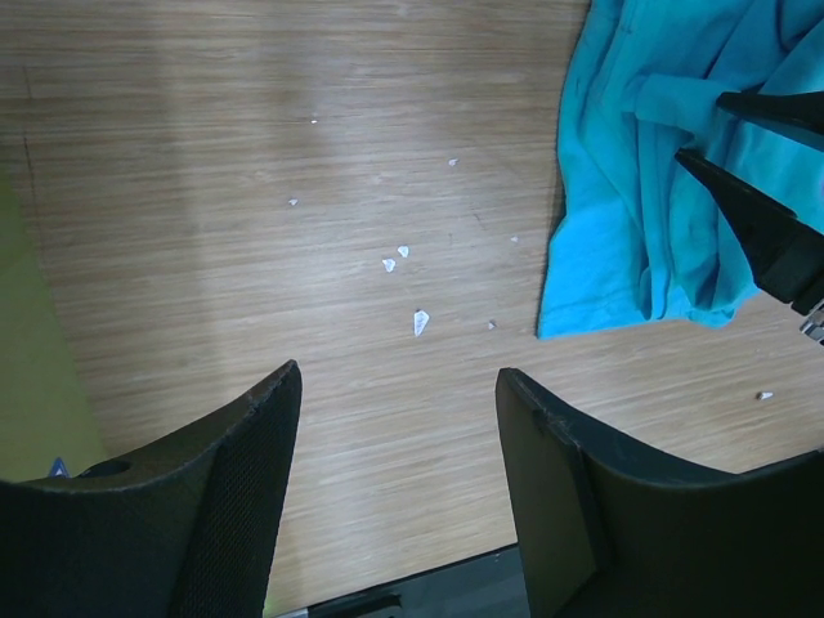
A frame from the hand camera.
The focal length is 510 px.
how much further forward from the jaw tips to the shirt at x=644, y=192
I need it in centimeters. Roughly is fine. Number only.
Answer:
15
Q: lateral offset of the shirt at x=644, y=192 from the end effector's fingertips. I need it in centimeters. Roughly is fine. Number only. Count left as positive.
Answer:
-14
